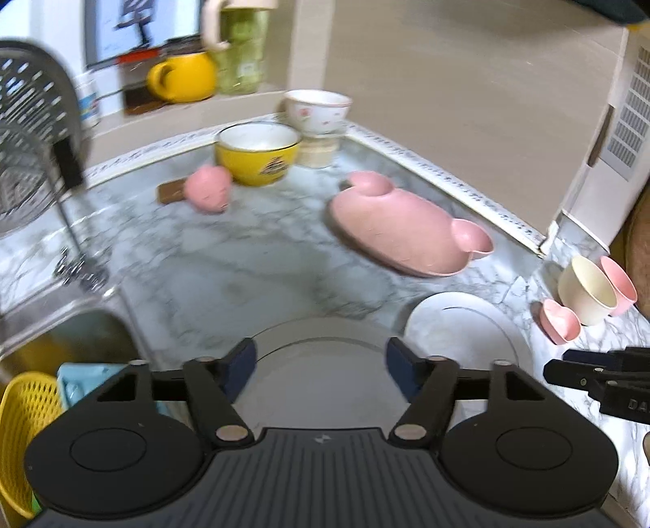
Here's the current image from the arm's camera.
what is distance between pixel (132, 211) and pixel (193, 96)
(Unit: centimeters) 20.5 cm
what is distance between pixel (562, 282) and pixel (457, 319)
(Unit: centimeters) 22.8 cm
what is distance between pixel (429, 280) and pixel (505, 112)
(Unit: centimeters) 25.8 cm
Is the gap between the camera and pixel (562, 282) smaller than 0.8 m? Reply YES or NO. YES
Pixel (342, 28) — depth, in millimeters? 427 mm
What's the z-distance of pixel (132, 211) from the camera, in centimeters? 39.0 cm
